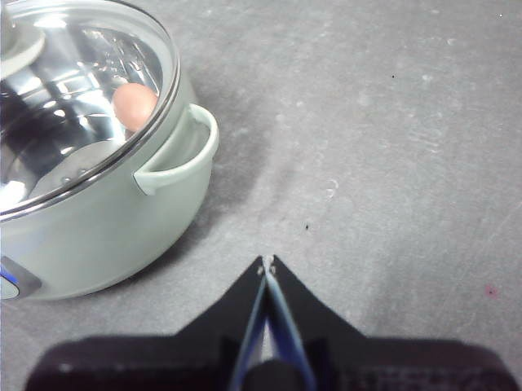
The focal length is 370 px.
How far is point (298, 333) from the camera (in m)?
0.08
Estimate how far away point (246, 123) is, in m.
0.42
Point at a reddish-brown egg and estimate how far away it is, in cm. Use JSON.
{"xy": [134, 104], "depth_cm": 34.0}
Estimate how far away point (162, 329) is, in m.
0.30
